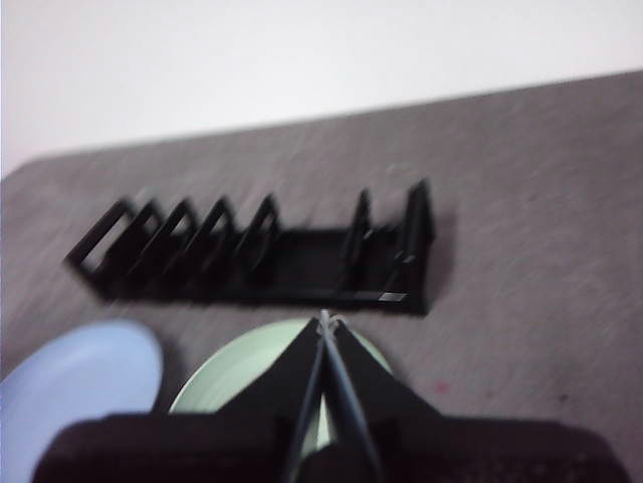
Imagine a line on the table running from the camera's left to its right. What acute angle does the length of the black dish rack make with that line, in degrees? 19°
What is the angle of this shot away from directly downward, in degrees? 51°
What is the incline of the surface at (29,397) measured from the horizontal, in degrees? 30°
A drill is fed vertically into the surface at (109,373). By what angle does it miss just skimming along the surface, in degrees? 86°
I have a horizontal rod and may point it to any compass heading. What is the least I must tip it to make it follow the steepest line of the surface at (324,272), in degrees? 2°
